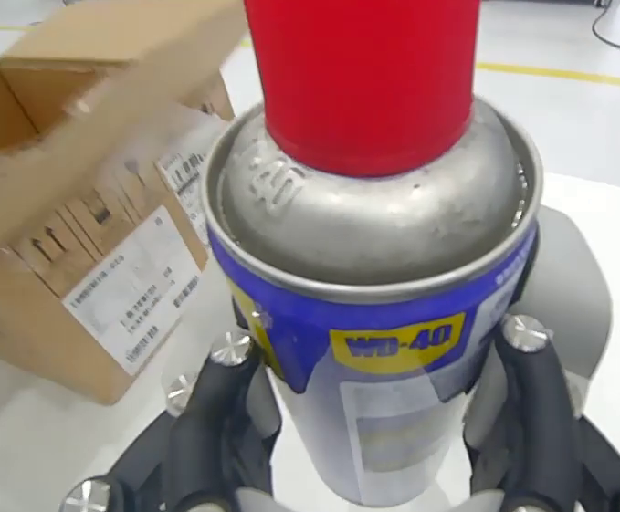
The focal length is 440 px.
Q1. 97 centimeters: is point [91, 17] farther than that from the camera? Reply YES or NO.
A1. NO.

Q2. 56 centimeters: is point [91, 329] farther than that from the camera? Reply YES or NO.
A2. NO.

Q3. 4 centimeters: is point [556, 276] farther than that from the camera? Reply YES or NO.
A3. YES.

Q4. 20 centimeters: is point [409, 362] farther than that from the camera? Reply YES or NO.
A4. NO.

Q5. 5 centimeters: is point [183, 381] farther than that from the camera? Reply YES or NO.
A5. YES.

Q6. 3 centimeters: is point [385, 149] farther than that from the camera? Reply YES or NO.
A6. YES.

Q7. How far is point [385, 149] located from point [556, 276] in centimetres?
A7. 5.3

